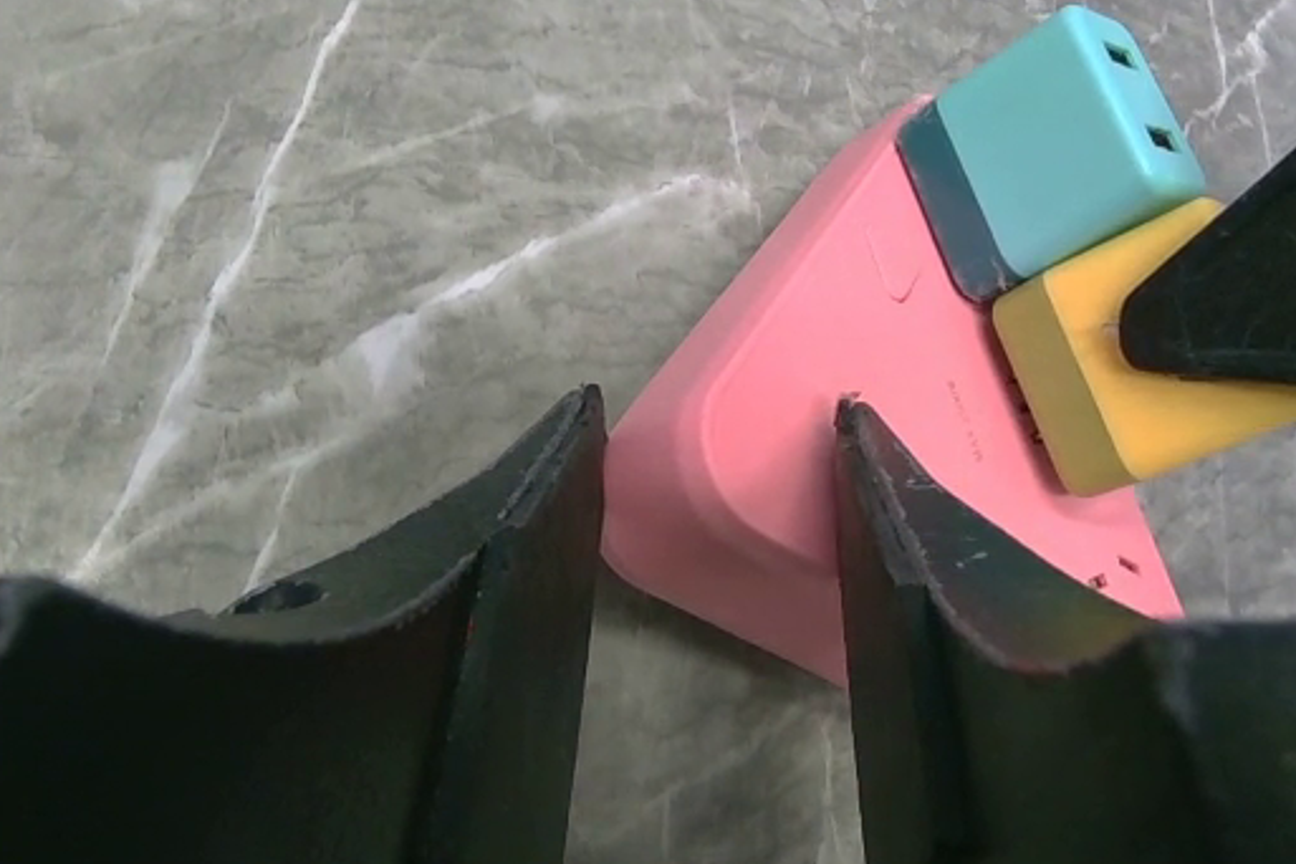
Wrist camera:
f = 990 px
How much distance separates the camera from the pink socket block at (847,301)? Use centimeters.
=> 16.9 centimeters.
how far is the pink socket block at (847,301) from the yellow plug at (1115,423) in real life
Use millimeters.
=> 51 millimeters.
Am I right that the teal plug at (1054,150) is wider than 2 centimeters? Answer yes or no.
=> Yes.
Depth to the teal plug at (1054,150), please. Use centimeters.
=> 17.6 centimeters.
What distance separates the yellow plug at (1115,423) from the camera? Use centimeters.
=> 17.2 centimeters.
